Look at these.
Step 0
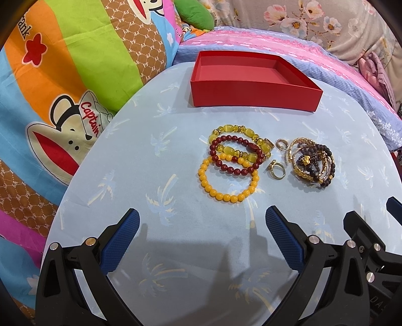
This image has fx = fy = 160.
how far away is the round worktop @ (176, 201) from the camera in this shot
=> 157 mm
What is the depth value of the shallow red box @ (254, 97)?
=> 226 mm
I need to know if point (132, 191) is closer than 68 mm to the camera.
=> No
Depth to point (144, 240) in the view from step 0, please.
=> 132 mm
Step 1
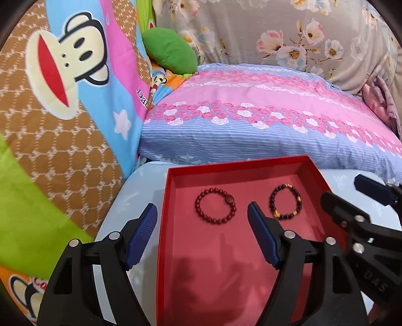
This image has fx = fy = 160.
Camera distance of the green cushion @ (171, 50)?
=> 564 mm
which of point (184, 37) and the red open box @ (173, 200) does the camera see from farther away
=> Point (184, 37)
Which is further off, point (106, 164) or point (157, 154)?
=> Point (157, 154)
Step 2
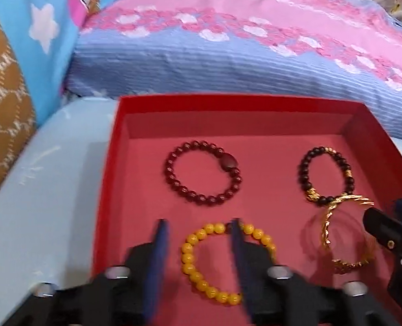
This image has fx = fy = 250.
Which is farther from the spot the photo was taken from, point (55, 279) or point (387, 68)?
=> Point (387, 68)
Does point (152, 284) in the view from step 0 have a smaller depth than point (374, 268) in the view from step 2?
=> Yes
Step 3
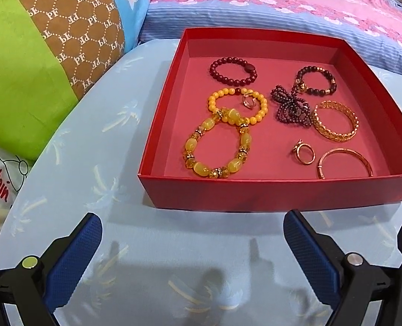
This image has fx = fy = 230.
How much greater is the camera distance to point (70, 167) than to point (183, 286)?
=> 62 mm
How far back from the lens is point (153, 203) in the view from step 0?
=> 156 mm
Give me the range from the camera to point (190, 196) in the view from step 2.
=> 187 mm
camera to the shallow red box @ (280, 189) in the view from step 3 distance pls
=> 142 mm
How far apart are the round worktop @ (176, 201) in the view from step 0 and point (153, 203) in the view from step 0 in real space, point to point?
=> 25 mm
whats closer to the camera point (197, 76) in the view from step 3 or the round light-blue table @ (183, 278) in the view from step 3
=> The round light-blue table @ (183, 278) in the view from step 3
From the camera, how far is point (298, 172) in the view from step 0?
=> 157 mm
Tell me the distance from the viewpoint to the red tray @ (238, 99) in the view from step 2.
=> 203 mm
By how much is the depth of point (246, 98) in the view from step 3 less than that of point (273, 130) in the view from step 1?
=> 52 mm
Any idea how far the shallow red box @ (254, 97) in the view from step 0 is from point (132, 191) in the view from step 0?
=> 227 mm
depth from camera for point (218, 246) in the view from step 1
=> 182 mm
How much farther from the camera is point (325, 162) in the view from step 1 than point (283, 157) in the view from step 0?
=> 101 mm
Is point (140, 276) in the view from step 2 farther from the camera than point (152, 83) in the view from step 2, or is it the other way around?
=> Point (152, 83) in the view from step 2
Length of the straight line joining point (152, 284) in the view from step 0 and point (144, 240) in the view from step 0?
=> 46 mm
